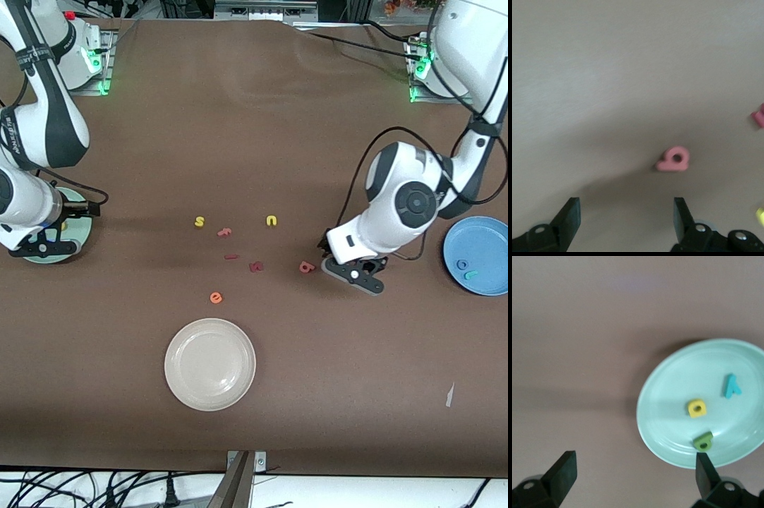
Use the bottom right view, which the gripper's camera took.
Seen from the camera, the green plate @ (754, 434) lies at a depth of 28.9 cm.
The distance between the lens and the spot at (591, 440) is 31.3 cm.
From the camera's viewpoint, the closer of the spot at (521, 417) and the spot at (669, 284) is the spot at (669, 284).
